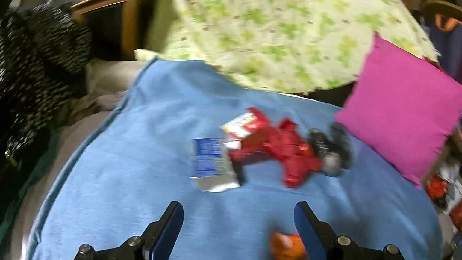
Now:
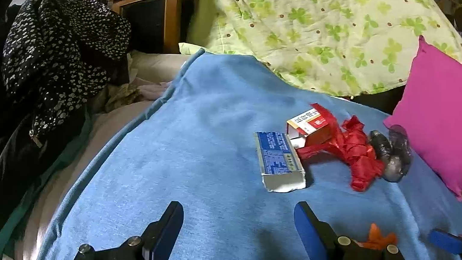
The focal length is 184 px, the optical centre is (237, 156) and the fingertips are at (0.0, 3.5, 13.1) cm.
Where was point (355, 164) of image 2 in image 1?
[287, 163]
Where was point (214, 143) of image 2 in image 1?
[159, 151]
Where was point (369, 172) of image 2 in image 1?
[301, 170]
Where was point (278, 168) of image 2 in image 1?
[208, 171]
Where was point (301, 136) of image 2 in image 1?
[234, 139]
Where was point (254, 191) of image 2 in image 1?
[190, 192]
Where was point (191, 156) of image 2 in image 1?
[139, 164]
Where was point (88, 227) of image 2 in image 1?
[61, 232]
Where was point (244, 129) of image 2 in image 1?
[187, 136]
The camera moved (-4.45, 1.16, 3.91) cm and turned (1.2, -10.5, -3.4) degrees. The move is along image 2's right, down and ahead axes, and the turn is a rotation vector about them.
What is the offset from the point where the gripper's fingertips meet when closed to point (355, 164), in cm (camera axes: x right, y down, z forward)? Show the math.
Match in image 1: (287, 163)
Lens distortion: too large to triangulate
Depth ≈ 23.3 cm
Right of the camera ≈ 17.6 cm
Down from the camera ≈ 1.2 cm
From the fingertips = (right, down, depth) − fingertips = (17.6, 1.2, 23.3) − (0.0, 3.5, 13.1) = (17.6, -2.3, 10.2) cm
Between the fingers? no
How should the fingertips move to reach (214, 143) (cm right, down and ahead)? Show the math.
Match in image 1: (159, 151)
Lens distortion: too large to triangulate
Depth ≈ 29.7 cm
Right of the camera = (x − centre x) × depth / focal length = (214 − 237) × 29.7 / 184 = -3.7 cm
Down from the camera = (y − centre y) × depth / focal length = (143 − 156) × 29.7 / 184 = -2.1 cm
From the fingertips = (right, down, depth) − fingertips = (-3.7, -2.1, 29.7) − (0.0, 3.5, 13.1) = (-3.7, -5.6, 16.6) cm
Between the fingers? no
